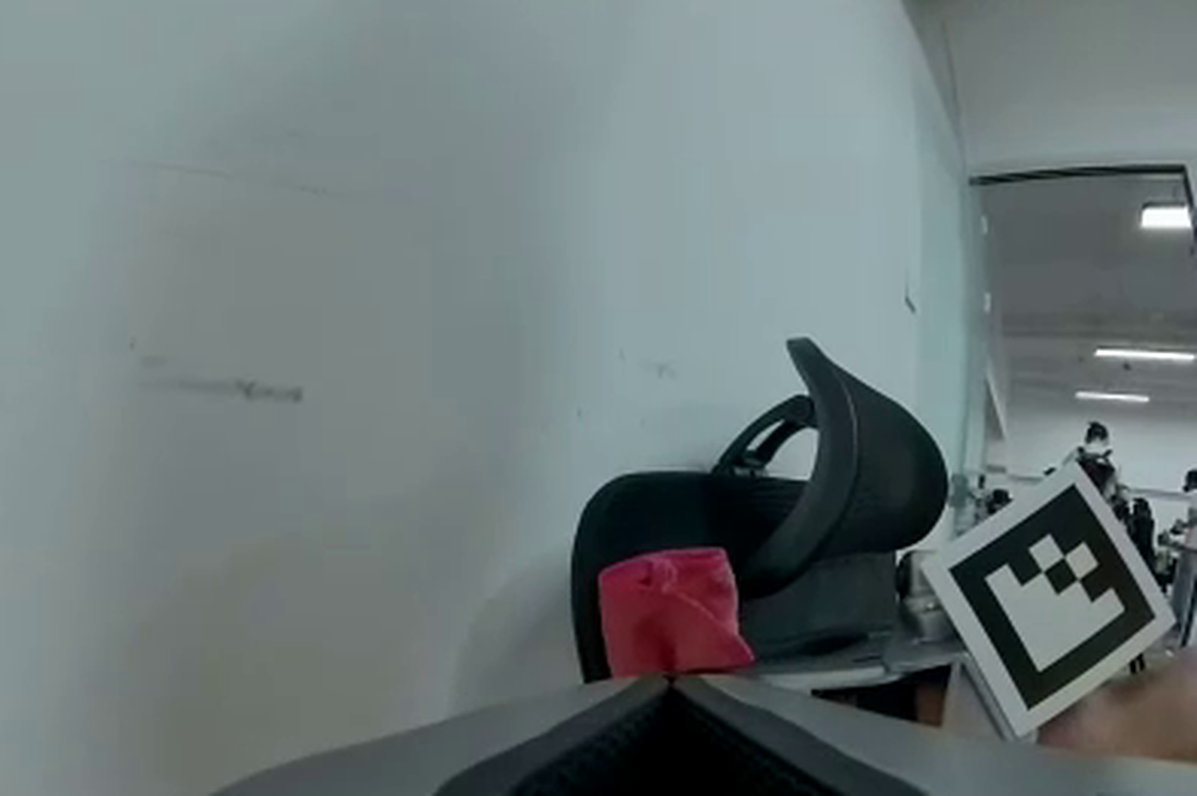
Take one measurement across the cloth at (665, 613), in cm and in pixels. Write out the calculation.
True size ≈ 6.0 cm
Endpoints: (603, 619), (736, 608)
Size in the image = √((736 − 603)² + (619 − 608)²) = 133 px
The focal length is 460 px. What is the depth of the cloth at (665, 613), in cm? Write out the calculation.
Depth = focal length × true size ÷ size in the image = 460 × 6.0 ÷ 133 = 20.8 cm
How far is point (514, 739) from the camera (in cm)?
7.5
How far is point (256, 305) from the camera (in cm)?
16.9
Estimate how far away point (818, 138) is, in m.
0.58
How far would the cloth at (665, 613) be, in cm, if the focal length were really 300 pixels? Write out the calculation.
Depth = focal length × true size ÷ size in the image = 300 × 6.0 ÷ 133 = 13.5 cm
